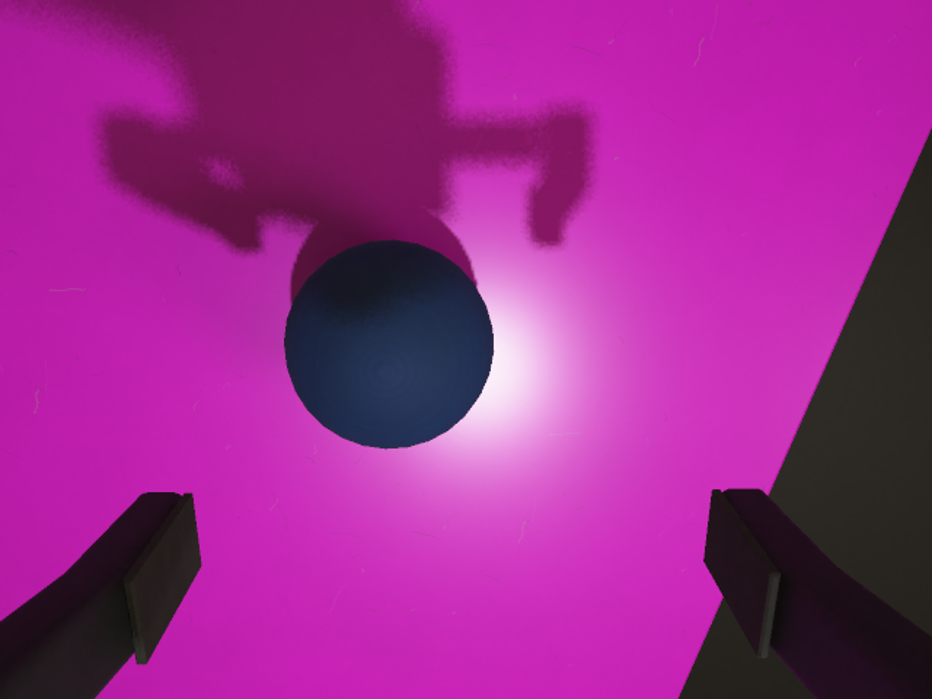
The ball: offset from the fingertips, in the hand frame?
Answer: 18 millimeters left, then 10 millimeters up, then 78 millimeters forward.
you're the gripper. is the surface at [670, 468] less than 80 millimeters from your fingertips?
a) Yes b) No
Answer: b
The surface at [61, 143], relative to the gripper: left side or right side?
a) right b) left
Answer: b
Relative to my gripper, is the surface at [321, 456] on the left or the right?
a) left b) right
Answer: a
